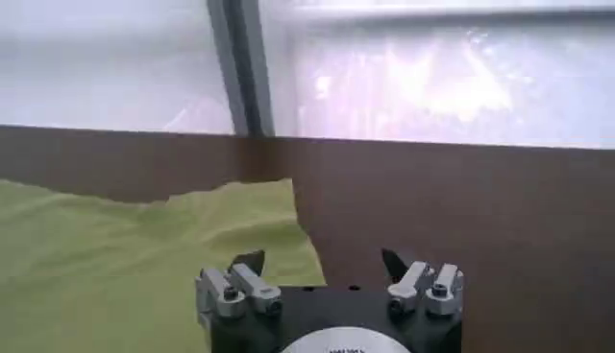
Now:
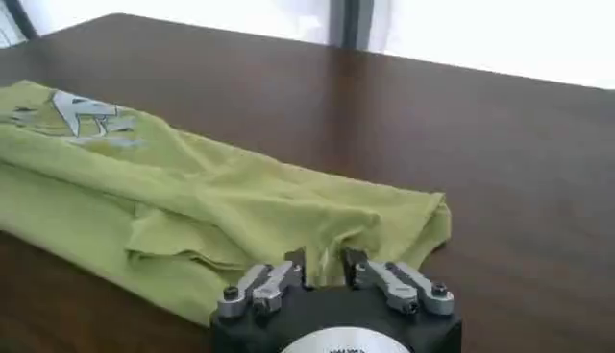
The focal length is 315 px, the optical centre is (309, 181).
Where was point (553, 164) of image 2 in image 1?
[549, 328]
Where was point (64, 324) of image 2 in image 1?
out of view
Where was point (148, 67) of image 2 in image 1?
out of view
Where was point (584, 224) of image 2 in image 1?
out of view
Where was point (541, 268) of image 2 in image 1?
out of view
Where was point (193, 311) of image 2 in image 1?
out of view
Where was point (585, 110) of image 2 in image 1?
[552, 196]
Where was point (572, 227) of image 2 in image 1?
out of view
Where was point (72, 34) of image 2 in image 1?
out of view
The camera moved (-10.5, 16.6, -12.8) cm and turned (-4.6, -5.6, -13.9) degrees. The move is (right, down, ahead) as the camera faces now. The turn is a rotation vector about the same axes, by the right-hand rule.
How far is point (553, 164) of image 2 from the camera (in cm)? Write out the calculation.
Same point in image 1: (549, 328)
Lens distortion: small
Without the rotation = (549, 328) rotated by (4.6, 5.6, 13.9) degrees = (547, 366)
Disparity in y = 366 − 164 = 202 px
Pixels from centre = 366 − 181 = 185 px
Depth = (focal length × move down − pixels from centre × move ahead) ÷ disparity = (315 × 16.6 − 185 × (-12.8)) ÷ 202 = (5229 − (-2368)) ÷ 202 = 7597 ÷ 202 = 37.6 cm
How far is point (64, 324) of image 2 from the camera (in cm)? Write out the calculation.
Same point in image 1: out of view, so can't triangulate
Estimated depth ≈ 23.2 cm
